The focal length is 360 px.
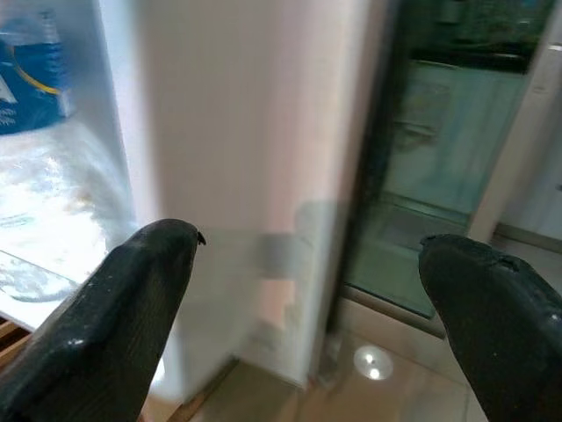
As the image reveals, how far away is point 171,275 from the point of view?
0.08 meters

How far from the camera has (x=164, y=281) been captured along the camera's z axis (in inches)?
3.02

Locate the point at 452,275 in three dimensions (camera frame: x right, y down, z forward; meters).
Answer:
(0.041, 0.017, 0.086)

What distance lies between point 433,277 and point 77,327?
8.2 centimetres

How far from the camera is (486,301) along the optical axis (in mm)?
74

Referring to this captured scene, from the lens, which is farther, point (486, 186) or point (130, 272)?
point (486, 186)

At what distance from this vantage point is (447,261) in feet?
0.29

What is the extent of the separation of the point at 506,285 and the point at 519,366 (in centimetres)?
1.5

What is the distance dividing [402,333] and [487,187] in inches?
17.28

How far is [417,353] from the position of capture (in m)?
0.91

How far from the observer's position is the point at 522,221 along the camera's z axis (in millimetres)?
871

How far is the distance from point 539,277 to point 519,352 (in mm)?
15

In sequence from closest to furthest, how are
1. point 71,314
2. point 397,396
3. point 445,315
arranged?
point 71,314 → point 445,315 → point 397,396

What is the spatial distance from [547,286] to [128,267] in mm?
79

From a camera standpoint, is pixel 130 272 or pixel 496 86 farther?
pixel 496 86

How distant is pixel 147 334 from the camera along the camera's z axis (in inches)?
2.76

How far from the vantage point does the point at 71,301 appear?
0.06m

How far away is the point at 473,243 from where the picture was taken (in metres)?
0.09

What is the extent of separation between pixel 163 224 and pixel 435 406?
955 mm

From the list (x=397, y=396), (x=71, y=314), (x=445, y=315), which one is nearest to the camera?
(x=71, y=314)

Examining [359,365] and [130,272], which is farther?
[359,365]

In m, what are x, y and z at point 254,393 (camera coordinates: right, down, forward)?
(-0.066, 0.449, 0.850)

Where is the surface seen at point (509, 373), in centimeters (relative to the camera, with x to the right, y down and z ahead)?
(4.4, 3.2, 6.8)
